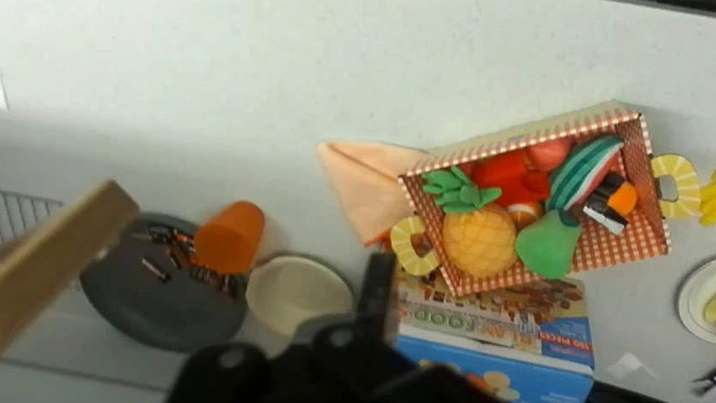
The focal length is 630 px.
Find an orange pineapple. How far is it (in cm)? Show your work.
Position in the image: (479, 241)
Edge pixels: (443, 230), (504, 208)
Span in the image = √((504 - 443)² + (230 - 208)²) = 65 px
Actual span ≈ 7.5 cm
Distance = focal length · actual span / span in the image = 630 · 7.5 / 65 = 72.7 cm
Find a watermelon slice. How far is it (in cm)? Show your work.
Position in the image: (588, 172)
Edge pixels: (547, 209), (616, 136)
Span in the image = √((616 - 547)² + (209 - 136)²) = 100 px
Actual span ≈ 11.5 cm
Distance = focal length · actual span / span in the image = 630 · 11.5 / 100 = 72.5 cm
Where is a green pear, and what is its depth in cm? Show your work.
Position in the image: (549, 242)
Edge pixels: (536, 274), (557, 211)
Span in the image = √((557 - 536)² + (274 - 211)²) = 66 px
Actual span ≈ 7.6 cm
Distance = focal length · actual span / span in the image = 630 · 7.6 / 66 = 72.5 cm
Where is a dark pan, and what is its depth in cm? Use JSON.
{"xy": [157, 306], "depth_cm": 95.6}
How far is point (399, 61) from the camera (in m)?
0.73
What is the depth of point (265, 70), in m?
0.75
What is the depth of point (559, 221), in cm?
71.5
